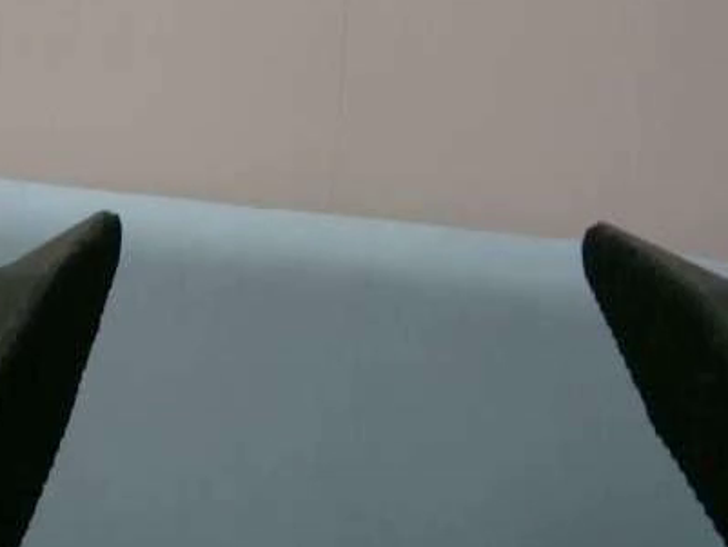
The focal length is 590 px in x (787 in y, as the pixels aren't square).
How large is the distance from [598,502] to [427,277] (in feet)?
1.024

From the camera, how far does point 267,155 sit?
0.774 metres

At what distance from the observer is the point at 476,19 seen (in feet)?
2.525

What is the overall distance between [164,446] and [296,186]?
0.301 metres

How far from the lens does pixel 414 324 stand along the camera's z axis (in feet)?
2.331

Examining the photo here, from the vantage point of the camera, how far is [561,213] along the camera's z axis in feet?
2.767

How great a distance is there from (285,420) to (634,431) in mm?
432

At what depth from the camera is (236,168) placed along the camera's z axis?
2.532 feet

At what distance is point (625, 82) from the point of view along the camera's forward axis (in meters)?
0.810

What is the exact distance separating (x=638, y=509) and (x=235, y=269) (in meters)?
0.555

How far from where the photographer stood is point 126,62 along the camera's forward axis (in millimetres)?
722

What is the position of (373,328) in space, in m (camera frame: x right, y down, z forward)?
(0.008, 0.048, 0.701)

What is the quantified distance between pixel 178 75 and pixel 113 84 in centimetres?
8.5

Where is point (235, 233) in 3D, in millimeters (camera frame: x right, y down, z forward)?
(-151, -35, 673)

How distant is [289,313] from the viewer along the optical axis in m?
0.682

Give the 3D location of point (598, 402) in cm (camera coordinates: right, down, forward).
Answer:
(28.5, 11.8, 76.2)

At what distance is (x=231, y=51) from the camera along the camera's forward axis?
73.9 cm

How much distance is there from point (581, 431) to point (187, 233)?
0.514m
